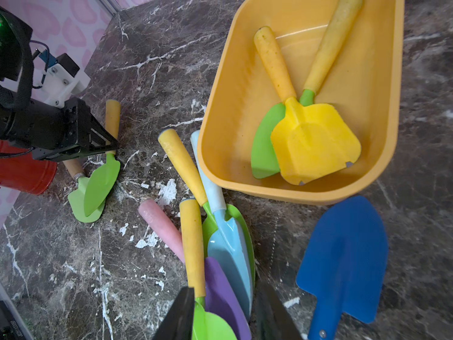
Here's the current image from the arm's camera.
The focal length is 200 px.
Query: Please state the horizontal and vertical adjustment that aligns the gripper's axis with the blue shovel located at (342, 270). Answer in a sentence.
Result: It's 104 millimeters right and 56 millimeters down in the gripper's frame.
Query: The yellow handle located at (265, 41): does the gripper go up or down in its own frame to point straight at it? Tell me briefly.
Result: It's up in the gripper's frame.
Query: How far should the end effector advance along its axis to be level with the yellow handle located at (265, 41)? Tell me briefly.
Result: 231 millimeters ahead.
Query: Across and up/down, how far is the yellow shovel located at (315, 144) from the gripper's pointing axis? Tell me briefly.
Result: Go 94 millimeters right and 27 millimeters up.
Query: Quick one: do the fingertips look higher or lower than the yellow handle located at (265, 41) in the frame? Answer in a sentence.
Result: In the frame, the fingertips appear lower than the yellow handle located at (265, 41).
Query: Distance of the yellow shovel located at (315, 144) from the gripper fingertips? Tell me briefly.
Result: About 171 millimeters straight-line.
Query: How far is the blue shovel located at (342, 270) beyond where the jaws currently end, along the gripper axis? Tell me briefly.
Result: 65 millimeters from the fingertips.
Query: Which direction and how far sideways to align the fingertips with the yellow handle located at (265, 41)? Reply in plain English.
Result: 51 millimeters right to line up with the yellow handle located at (265, 41).
